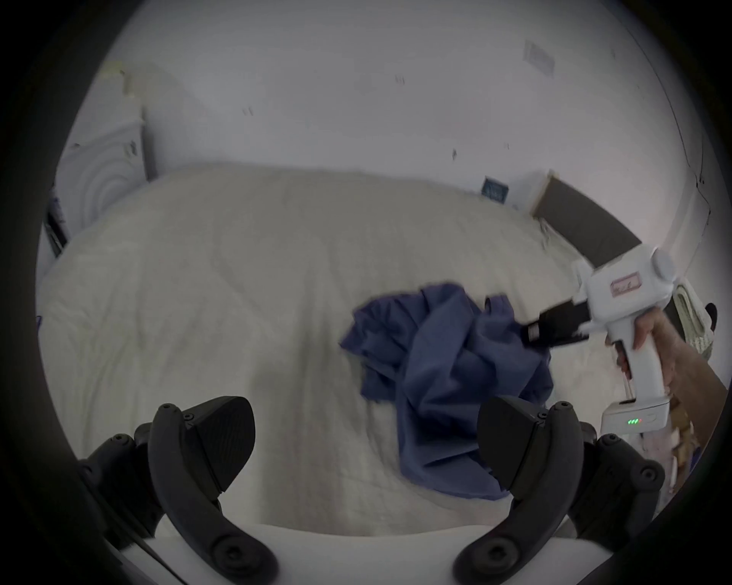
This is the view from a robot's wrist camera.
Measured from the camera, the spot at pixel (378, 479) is 14.7 cm away.
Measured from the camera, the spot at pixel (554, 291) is 43.0 cm away.
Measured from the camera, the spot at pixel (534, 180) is 88.7 cm away.
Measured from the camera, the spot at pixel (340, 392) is 20.1 cm away.
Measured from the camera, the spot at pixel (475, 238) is 51.6 cm away.
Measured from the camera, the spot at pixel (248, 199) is 45.6 cm away.
